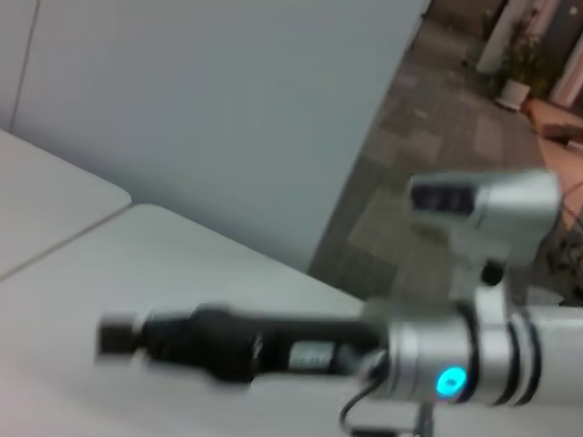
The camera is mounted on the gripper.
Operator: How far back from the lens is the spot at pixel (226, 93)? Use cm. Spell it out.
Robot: Seventy-five centimetres
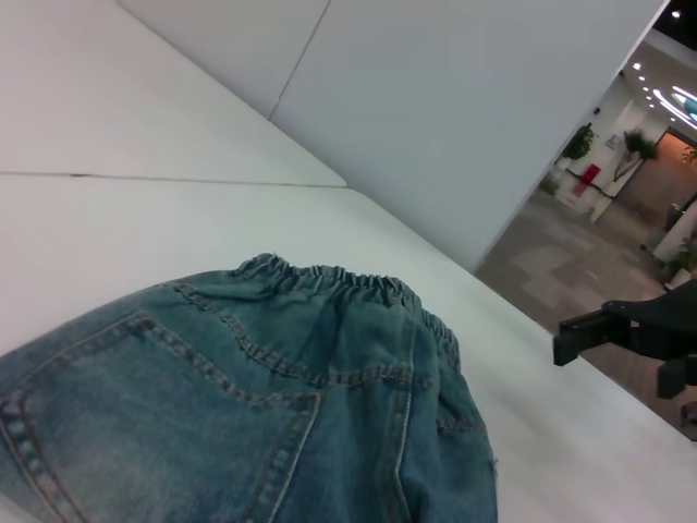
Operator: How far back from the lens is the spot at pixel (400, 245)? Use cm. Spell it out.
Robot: Eighty-one centimetres
